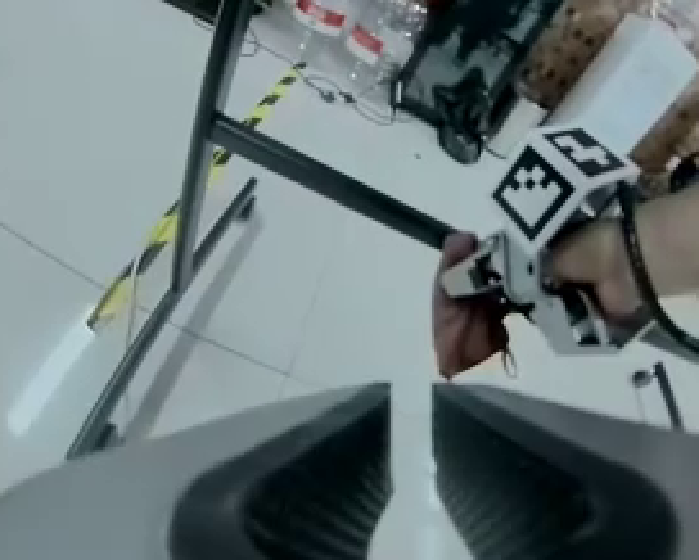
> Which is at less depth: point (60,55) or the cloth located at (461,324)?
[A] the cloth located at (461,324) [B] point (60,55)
A
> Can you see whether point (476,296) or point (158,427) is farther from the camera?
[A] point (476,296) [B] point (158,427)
B
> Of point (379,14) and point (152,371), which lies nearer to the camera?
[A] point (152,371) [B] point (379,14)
A
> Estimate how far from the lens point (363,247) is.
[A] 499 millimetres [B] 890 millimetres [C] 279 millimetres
B
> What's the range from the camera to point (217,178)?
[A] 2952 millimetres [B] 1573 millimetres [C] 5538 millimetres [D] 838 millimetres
D
